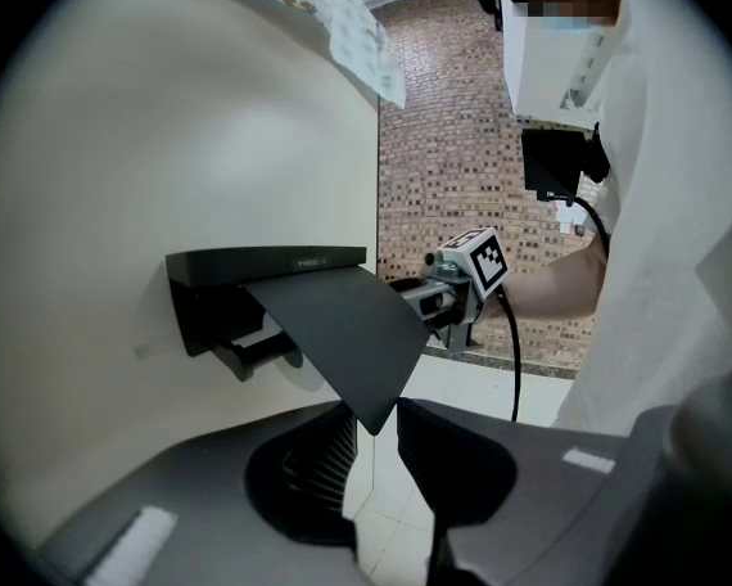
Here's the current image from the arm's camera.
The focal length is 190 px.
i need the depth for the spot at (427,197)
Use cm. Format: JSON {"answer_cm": 165.3}
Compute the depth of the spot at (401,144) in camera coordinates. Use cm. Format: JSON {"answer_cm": 164.7}
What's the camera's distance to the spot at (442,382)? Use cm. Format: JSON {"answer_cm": 144.1}
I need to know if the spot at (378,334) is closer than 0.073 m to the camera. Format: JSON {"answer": false}
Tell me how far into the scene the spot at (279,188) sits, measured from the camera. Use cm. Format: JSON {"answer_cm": 21.8}
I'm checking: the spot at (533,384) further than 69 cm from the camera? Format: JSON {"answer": true}
